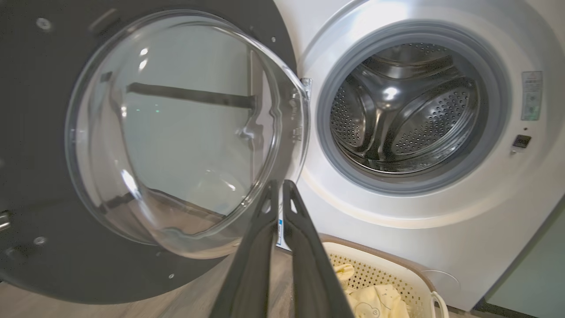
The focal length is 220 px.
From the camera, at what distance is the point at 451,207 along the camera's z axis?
17.25 inches

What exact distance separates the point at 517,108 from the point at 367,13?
0.292 m

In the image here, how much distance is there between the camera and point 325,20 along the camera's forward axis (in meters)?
0.380

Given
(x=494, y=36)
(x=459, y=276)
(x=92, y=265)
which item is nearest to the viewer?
(x=92, y=265)

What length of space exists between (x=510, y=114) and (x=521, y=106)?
18 millimetres

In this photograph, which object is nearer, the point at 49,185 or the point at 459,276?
the point at 49,185

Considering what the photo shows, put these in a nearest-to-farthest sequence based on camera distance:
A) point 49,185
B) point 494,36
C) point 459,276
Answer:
point 49,185, point 494,36, point 459,276

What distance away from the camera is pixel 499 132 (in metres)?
0.353

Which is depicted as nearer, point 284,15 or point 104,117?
point 104,117

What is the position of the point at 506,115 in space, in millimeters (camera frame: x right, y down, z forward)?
(376, -65, 342)

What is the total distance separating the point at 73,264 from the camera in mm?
166

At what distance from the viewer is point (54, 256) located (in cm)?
15.5

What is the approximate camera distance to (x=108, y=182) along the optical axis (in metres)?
0.177

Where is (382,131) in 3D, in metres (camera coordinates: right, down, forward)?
(0.340, -0.078, 0.727)

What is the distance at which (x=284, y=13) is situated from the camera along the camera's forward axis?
392mm

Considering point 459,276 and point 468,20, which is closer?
point 468,20

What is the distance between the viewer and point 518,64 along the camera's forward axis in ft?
1.011

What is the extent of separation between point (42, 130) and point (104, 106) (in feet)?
0.145

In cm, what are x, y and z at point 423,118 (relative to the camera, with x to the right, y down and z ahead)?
(43.1, -11.2, 65.1)

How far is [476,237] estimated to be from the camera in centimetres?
42.9

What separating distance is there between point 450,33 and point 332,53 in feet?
0.616

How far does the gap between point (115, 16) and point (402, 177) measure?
539mm

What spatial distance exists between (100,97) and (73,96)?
1.9cm
